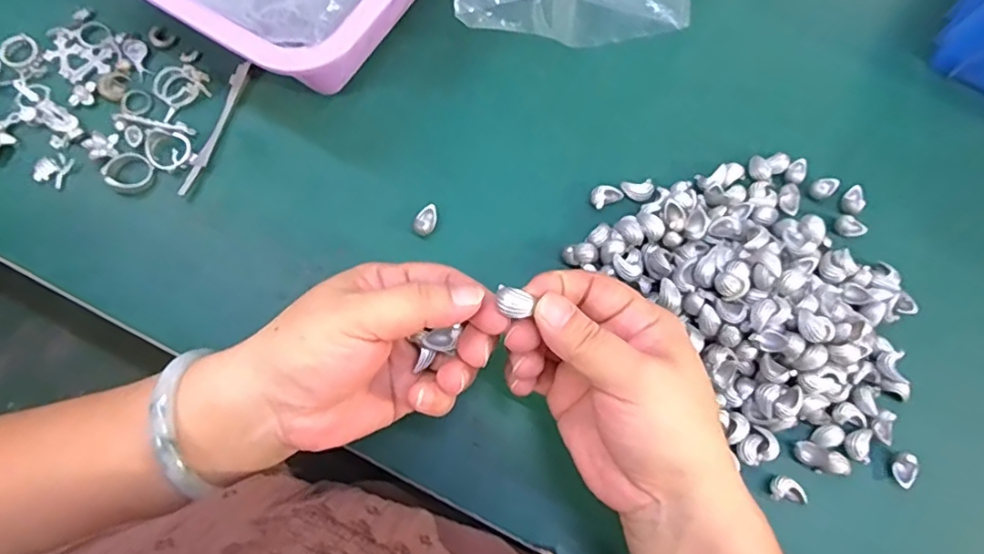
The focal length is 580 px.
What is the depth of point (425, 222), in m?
0.353
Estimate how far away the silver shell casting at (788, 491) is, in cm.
32.7
